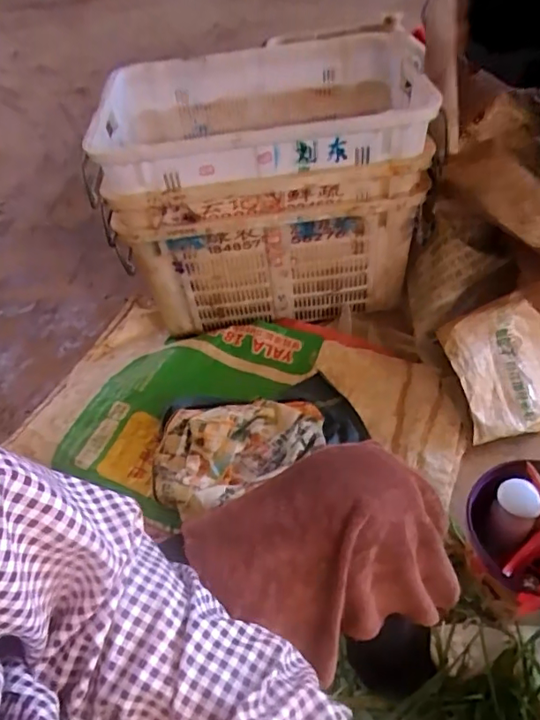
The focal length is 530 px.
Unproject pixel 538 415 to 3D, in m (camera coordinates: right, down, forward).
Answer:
(0.537, 0.110, 1.068)

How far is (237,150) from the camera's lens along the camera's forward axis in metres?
0.949

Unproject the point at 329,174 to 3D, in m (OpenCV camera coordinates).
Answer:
(0.112, -0.349, 1.003)

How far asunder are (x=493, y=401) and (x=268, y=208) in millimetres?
599

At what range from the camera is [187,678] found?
1.067 ft

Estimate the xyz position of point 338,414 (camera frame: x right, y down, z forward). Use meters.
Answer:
(0.144, 0.115, 1.129)

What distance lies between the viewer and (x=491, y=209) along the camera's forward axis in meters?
1.146

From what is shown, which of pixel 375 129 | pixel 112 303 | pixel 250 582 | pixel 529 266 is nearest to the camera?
pixel 250 582

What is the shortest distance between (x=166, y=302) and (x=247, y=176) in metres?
0.383

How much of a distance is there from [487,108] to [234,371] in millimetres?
904

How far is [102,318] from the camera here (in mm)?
1383

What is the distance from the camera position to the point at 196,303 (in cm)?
124.3

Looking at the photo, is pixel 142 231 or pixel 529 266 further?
pixel 529 266

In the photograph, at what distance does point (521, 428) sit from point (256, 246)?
2.111ft

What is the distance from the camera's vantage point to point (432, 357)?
122.7 cm

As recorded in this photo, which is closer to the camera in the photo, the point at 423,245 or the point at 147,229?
the point at 147,229

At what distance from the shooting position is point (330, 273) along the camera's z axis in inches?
48.59

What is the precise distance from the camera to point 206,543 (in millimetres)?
474

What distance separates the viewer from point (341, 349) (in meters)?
1.266

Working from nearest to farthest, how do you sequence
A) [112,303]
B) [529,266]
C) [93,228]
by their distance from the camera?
[529,266], [112,303], [93,228]

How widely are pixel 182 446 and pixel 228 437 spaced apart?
0.092m

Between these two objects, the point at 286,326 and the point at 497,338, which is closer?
the point at 497,338

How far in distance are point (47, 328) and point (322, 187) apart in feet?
2.632
